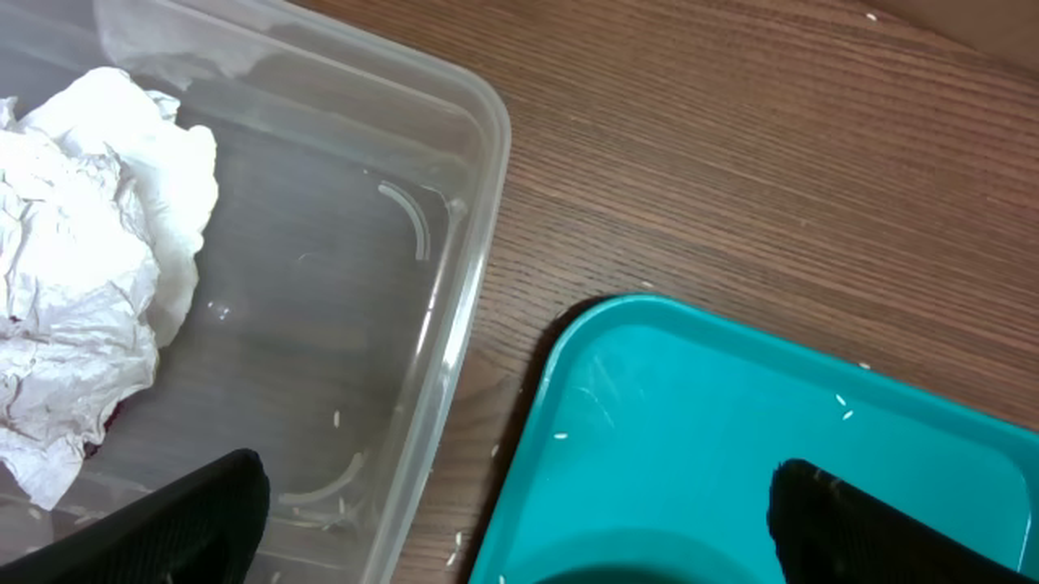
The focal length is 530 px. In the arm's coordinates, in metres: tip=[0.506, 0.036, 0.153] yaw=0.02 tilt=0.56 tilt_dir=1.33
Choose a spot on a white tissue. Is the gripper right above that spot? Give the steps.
White tissue: pixel (106, 171)
Spot straight below the gripper: (465, 392)
Offset right in the picture ≈ -0.131 m
Offset up in the picture ≈ 0.084 m
Picture right, in the arm's axes = (cos(yaw), sin(yaw)) = (cos(0.02), sin(0.02)) = (1.000, 0.020)
Picture up, in the arm's axes = (-sin(yaw), cos(yaw)) = (-0.020, 1.000)
Move = offset right · picture right + offset up · picture up = -0.131 · (1.000, 0.020) + 0.084 · (-0.020, 1.000) = (-0.133, 0.081) m
Goal = tip + move = (0.506, 0.036) + (-0.133, 0.081) = (0.373, 0.117) m
Distance to move = √((-0.133)² + 0.081²) = 0.156 m
Lined up (within 0.02 m)? 0.156 ≥ 0.02, so no
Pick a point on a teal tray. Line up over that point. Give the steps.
Teal tray: pixel (684, 399)
Spot straight below the gripper: (465, 392)
Offset right in the picture ≈ 0.108 m
Offset up in the picture ≈ -0.004 m
Picture right, in the arm's axes = (cos(yaw), sin(yaw)) = (cos(0.02), sin(0.02)) = (1.000, 0.020)
Picture up, in the arm's axes = (-sin(yaw), cos(yaw)) = (-0.020, 1.000)
Move = offset right · picture right + offset up · picture up = 0.108 · (1.000, 0.020) + (-0.004) · (-0.020, 1.000) = (0.108, -0.002) m
Goal = tip + move = (0.506, 0.036) + (0.108, -0.002) = (0.614, 0.034) m
Distance to move = √(0.108² + (-0.002)²) = 0.108 m
Lined up before the move (within 0.02 m)? 0.108 ≥ 0.02, so no
